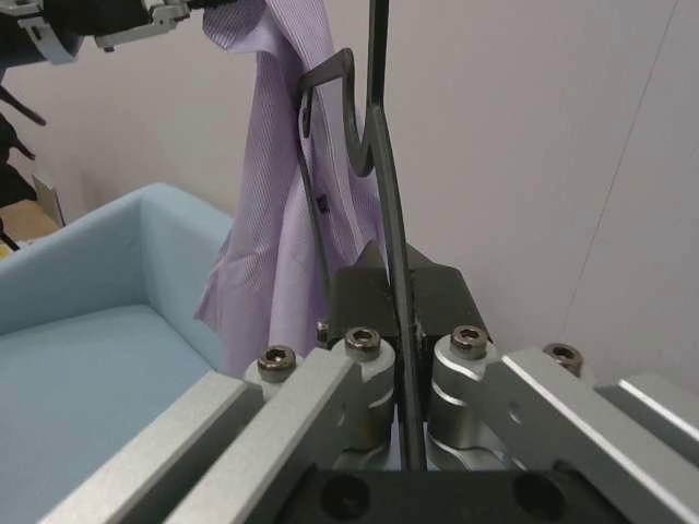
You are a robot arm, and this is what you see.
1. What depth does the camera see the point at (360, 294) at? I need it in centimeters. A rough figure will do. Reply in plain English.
I'd estimate 15 cm.
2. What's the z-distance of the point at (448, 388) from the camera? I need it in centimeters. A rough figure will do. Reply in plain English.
I'd estimate 12 cm.
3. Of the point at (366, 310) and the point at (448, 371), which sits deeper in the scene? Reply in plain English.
The point at (366, 310), I'd say.
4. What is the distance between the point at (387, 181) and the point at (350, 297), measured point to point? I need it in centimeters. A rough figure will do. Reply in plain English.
Roughly 5 cm.
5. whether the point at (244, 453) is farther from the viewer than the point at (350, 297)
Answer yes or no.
no
